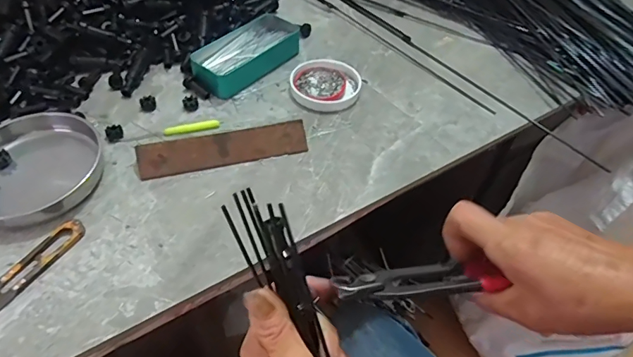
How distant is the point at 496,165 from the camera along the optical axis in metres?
0.787

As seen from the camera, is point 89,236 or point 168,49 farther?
point 168,49

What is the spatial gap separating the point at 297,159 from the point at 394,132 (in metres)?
0.125

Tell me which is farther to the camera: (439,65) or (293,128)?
(439,65)

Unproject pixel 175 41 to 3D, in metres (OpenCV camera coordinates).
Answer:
(-0.198, -0.191, 0.615)

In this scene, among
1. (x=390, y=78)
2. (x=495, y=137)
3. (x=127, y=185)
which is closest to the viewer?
(x=127, y=185)

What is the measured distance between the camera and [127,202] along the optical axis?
17.51 inches

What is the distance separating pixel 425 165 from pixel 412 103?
109 millimetres

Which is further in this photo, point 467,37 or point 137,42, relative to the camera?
point 467,37

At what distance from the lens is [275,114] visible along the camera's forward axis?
54.4 centimetres

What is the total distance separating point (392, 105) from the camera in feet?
1.860

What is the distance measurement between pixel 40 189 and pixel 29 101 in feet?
0.416

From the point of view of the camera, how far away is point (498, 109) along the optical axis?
1.886 ft

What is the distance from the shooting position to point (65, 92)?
0.538 meters

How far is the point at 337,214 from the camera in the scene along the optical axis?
452mm

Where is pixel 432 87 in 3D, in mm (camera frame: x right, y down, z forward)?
(153, -122, 603)

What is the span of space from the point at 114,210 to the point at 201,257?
0.112 meters

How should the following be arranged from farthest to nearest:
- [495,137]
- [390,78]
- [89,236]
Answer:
1. [390,78]
2. [495,137]
3. [89,236]

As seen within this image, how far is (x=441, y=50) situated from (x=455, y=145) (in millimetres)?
195

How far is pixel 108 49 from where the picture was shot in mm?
593

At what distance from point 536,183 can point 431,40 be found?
39.6 cm

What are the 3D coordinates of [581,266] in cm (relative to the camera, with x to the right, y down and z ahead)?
(16.1, 5.3, 28.5)

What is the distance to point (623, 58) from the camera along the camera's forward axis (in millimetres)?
602
